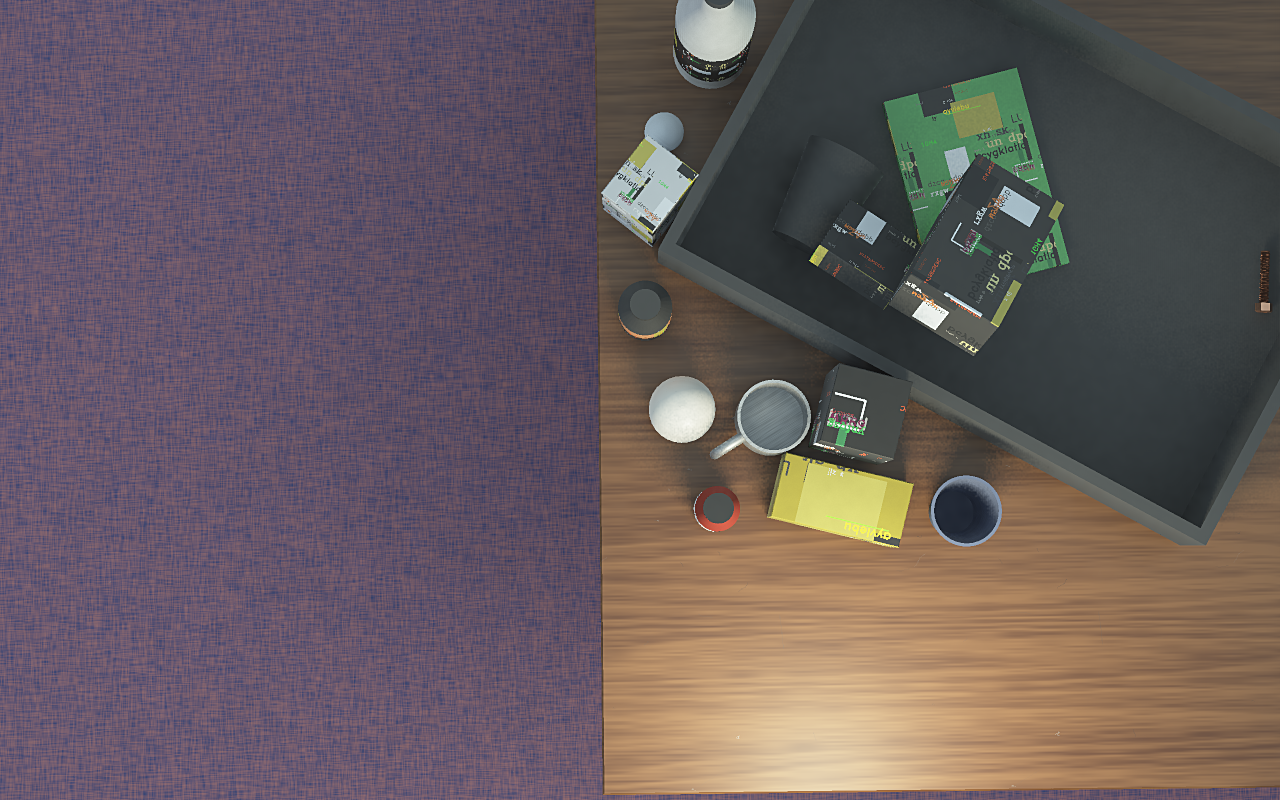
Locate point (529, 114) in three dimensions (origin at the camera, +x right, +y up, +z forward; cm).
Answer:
(-14.6, 37.8, 339.3)

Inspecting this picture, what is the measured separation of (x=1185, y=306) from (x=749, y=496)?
1.582 ft

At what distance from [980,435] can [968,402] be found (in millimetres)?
38

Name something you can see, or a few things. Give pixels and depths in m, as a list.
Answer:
- bolt (1264,285): 2.585 m

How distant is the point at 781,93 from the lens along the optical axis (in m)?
2.61

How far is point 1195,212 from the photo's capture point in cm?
260.0

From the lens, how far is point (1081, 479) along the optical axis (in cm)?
247.9

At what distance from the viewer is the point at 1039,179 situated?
2.59 metres

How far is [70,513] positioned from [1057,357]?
4.647 feet

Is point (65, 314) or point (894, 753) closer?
point (894, 753)

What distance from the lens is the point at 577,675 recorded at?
3353 mm

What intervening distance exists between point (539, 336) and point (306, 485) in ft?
1.19

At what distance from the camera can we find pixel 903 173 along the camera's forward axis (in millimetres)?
2590

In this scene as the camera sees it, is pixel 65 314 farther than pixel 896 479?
Yes

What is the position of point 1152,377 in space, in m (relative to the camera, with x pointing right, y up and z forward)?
(0.519, 0.023, 2.591)

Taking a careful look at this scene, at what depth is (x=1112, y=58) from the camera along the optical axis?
254.1 cm

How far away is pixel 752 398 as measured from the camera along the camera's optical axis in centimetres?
258.9
